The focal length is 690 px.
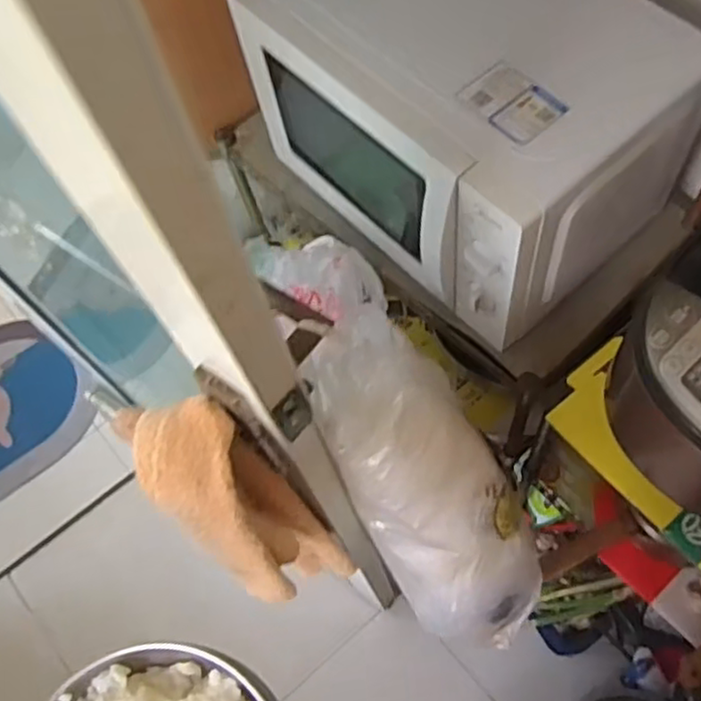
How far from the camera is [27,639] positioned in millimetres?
1583

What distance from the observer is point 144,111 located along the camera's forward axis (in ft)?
0.869

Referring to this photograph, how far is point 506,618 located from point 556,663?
718 mm

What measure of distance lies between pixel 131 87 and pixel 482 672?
135.6 centimetres

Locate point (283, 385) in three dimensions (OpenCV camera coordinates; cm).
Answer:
(-4.3, 2.5, 46.4)

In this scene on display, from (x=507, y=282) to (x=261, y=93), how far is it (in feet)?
1.377

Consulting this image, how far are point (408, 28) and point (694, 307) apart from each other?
42.3cm

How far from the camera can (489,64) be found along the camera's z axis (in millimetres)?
698

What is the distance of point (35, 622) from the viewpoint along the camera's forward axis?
62.99 inches

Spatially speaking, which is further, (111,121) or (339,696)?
(339,696)

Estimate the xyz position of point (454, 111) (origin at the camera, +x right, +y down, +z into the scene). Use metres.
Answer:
(0.103, -0.225, 0.671)

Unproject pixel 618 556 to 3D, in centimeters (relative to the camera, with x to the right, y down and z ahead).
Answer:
(36.7, 28.0, 87.9)

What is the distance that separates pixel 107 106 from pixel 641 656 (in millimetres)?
1208

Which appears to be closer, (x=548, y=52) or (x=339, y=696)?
(x=548, y=52)

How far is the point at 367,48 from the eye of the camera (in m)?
0.739

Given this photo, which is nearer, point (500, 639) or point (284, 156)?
point (500, 639)

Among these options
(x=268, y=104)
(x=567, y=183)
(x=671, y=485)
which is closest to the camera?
(x=567, y=183)

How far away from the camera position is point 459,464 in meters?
0.633

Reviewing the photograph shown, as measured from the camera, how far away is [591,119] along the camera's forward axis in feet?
2.102

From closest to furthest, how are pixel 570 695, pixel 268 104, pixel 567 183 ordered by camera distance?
1. pixel 567 183
2. pixel 268 104
3. pixel 570 695

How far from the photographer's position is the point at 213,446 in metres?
0.472

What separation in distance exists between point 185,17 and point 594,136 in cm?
62.0

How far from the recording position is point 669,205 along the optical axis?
871 mm
